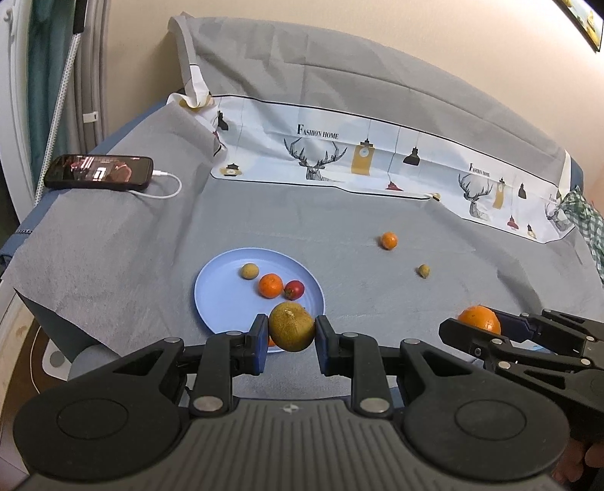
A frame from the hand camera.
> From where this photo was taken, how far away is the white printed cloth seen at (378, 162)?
That's 33.4 in.
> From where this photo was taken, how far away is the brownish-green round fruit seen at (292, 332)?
That's 5.2 in.
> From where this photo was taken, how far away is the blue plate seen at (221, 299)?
That's 16.2 in.
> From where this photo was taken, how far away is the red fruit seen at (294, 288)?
That's 17.4 in.
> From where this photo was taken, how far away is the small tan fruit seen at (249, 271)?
That's 17.7 in.
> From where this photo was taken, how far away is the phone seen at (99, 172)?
That's 12.0 in.
